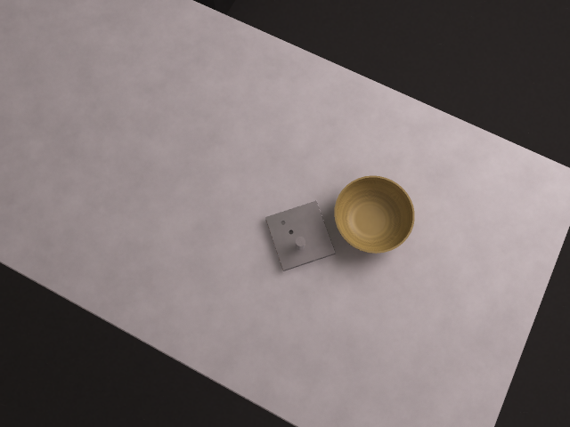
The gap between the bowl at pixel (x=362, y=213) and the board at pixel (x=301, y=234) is 2 centimetres.
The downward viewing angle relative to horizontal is 75 deg.
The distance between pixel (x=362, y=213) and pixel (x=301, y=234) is 11 centimetres.
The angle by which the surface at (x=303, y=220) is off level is 0 deg.
